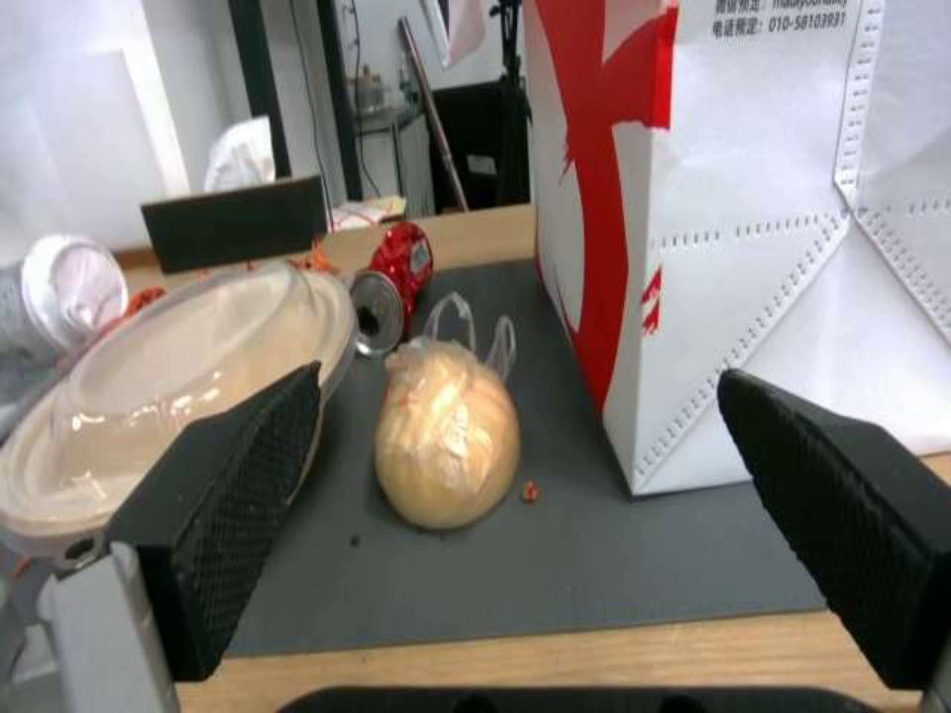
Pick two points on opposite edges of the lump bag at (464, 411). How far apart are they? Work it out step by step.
Actual span ~ 7.0 cm
Opposite edges: (379, 411), (516, 411)
Apparent span = 516 - 379 = 137 px
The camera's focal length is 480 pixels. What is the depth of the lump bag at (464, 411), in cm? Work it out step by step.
Distance = focal length * actual span / apparent span = 480 * 7.0 / 137 = 24.5 cm
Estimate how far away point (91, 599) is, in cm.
6.4
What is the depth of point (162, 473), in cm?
8.2
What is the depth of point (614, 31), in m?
0.196
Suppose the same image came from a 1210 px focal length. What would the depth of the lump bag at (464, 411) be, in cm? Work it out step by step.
Distance = focal length * actual span / apparent span = 1210 * 7.0 / 137 = 61.8 cm
